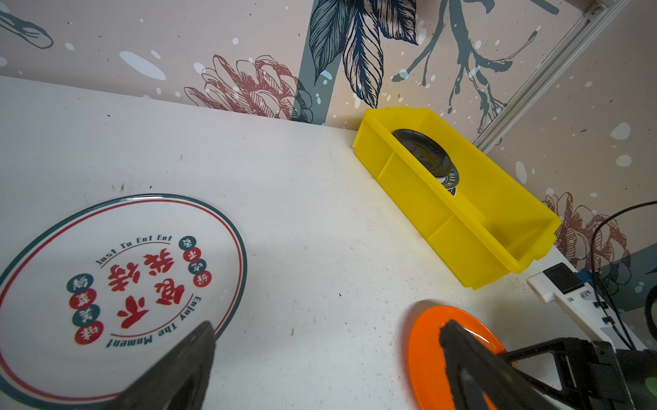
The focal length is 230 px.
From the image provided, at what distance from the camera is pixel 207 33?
0.40 meters

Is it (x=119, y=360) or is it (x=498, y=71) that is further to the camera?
(x=498, y=71)

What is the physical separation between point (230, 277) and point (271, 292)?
5.2 cm

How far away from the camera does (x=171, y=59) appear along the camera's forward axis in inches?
16.36

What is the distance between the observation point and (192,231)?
29.1cm

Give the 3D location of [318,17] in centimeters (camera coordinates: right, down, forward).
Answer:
(-1.6, -32.1, 43.3)

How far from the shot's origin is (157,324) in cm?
22.4

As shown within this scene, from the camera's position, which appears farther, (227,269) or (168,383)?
(227,269)

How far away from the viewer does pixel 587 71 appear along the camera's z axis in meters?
0.56

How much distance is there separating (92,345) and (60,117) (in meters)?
0.34

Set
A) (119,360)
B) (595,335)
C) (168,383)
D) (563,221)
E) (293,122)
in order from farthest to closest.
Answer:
(563,221) → (293,122) → (595,335) → (119,360) → (168,383)

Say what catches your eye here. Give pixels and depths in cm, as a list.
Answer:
- lettered plate (124, 280): 23.8 cm

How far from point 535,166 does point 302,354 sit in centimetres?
78.2

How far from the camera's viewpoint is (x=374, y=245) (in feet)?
1.25

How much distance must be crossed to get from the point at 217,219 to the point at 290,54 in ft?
1.14

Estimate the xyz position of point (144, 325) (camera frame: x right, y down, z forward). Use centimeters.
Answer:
(-17.5, 11.3, 22.0)

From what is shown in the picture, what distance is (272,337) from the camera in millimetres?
253

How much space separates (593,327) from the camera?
0.819 feet
